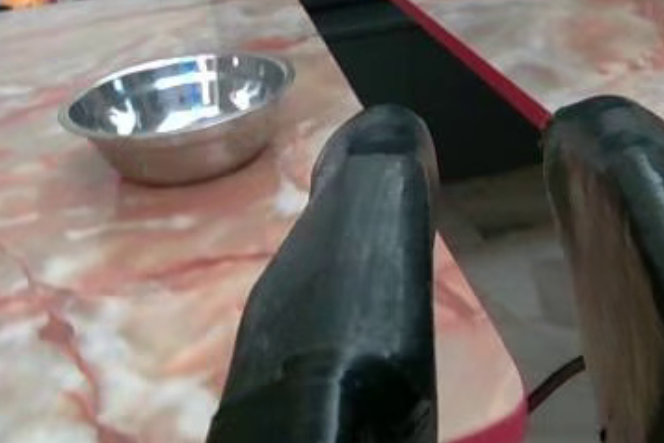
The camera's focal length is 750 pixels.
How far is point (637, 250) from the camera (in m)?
0.07
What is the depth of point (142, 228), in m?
0.37
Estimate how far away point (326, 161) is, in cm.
9.0
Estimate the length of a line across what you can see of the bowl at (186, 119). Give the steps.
True size ~ 12.3 cm
Opposite edges: (60, 119), (283, 119)
Apparent size = 283 - 60 = 223 px
